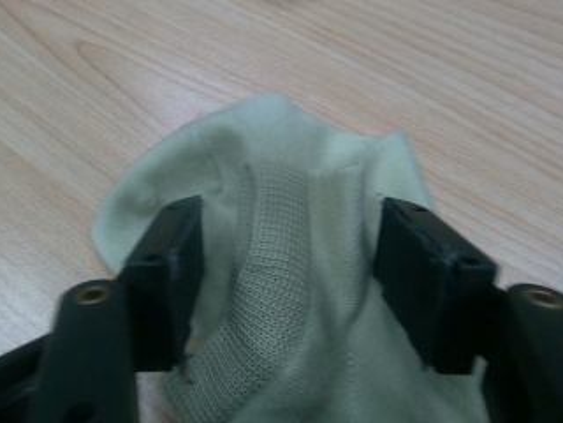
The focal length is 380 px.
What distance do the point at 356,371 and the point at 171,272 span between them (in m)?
0.047

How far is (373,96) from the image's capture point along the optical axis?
0.462ft

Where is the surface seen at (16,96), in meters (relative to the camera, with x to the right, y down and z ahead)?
(-0.094, -0.041, 0.129)

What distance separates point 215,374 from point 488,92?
0.136 meters

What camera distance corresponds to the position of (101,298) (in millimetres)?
62

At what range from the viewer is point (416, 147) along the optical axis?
132 millimetres

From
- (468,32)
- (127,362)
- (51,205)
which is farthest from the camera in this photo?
(468,32)

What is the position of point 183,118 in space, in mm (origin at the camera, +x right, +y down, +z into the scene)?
(-34, -32, 130)

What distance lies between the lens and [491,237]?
12.0 centimetres

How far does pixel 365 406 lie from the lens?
83 millimetres

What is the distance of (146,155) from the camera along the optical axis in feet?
0.340

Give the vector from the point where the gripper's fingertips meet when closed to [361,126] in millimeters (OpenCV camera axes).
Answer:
(27, -36, 22)

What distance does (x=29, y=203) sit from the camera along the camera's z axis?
112 mm

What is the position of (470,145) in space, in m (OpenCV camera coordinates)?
(0.064, -0.022, 0.135)

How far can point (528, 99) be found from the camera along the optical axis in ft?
0.478

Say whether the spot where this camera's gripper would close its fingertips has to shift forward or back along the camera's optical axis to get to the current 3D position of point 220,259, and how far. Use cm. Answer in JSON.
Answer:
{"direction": "back", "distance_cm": 1.8}

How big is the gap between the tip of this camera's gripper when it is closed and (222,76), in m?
0.066

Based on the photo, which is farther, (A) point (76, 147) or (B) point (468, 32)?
(B) point (468, 32)

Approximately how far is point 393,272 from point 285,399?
3.5 cm

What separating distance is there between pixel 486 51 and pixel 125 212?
148 millimetres

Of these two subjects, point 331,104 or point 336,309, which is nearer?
point 336,309

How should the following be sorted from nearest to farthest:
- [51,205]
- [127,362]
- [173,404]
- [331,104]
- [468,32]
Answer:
[127,362] → [173,404] → [51,205] → [331,104] → [468,32]

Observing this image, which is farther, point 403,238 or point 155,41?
point 155,41

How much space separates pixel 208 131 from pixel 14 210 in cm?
6.6

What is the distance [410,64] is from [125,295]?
0.439ft

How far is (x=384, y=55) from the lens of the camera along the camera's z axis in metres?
0.150

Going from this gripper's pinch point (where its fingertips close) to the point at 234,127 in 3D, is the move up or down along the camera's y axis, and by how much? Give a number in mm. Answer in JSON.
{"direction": "up", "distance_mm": 29}
